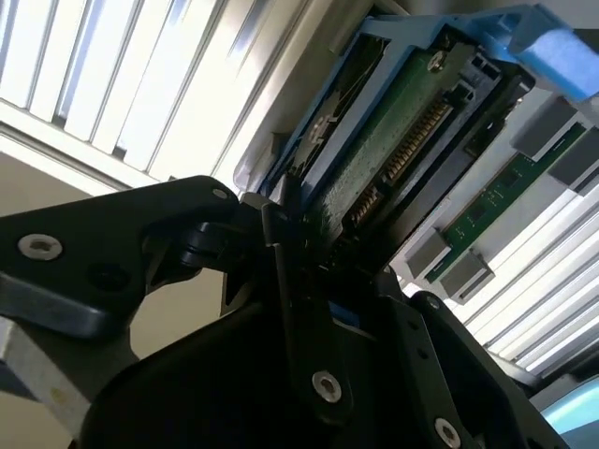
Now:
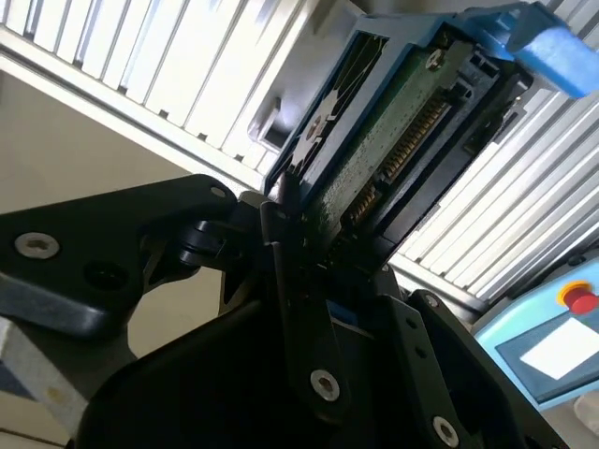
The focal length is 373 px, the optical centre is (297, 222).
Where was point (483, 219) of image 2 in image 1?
[543, 283]
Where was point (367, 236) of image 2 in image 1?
moved
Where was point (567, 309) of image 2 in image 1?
out of view
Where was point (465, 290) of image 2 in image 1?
[513, 363]
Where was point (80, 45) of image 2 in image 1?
out of view
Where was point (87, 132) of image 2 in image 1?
hidden
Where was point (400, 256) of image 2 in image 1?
hidden
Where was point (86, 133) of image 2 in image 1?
hidden
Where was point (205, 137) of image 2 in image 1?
hidden
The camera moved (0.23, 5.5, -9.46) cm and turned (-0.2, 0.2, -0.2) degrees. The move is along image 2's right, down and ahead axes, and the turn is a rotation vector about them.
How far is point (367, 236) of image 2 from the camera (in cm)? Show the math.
Match in image 1: it moved, so can't triangulate
Depth ~ 11.2 cm
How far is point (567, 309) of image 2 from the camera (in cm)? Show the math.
Match in image 1: out of view, so can't triangulate
Depth ~ 42.3 cm
